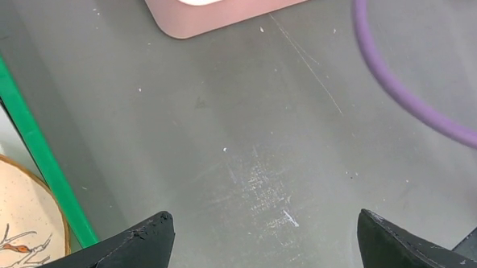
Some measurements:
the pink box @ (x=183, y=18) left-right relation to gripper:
Left
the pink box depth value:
0.294 metres
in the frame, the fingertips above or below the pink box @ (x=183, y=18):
Below
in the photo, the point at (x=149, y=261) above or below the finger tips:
Below
